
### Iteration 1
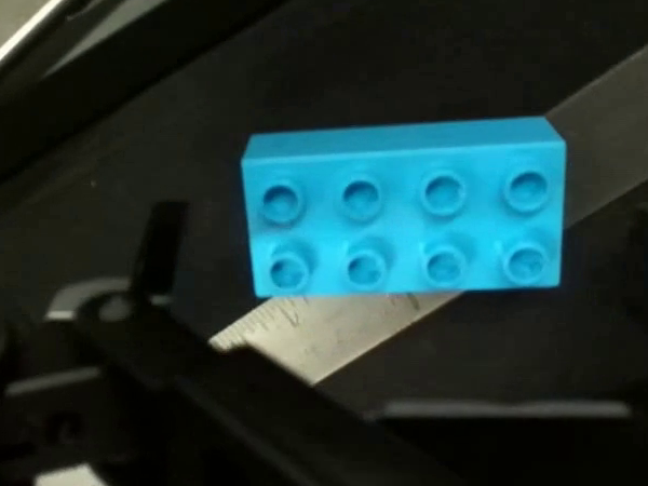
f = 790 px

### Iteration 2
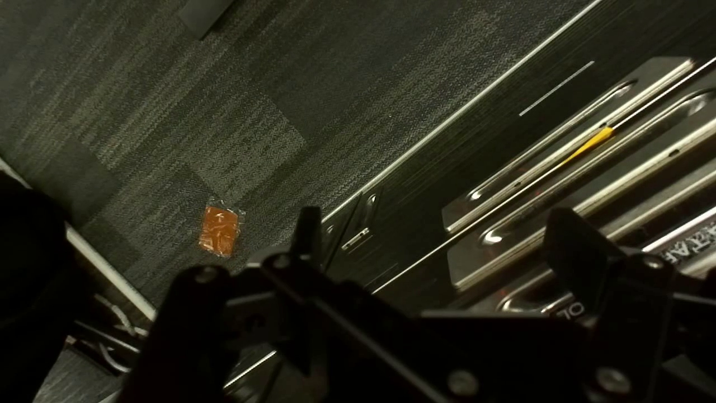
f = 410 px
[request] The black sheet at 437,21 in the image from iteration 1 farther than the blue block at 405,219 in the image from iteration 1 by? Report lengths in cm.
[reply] 4.0 centimetres.
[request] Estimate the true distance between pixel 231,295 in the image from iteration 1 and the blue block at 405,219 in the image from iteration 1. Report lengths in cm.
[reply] 7.5 centimetres.
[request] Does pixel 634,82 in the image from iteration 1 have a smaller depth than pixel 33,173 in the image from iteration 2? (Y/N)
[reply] Y.
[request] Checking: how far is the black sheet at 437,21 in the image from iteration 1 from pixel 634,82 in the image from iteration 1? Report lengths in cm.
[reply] 5.6 centimetres.
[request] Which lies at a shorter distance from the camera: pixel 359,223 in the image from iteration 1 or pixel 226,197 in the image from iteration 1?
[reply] Pixel 359,223 in the image from iteration 1.
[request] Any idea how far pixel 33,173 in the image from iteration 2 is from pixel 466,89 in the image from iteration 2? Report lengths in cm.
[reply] 128.1 centimetres.
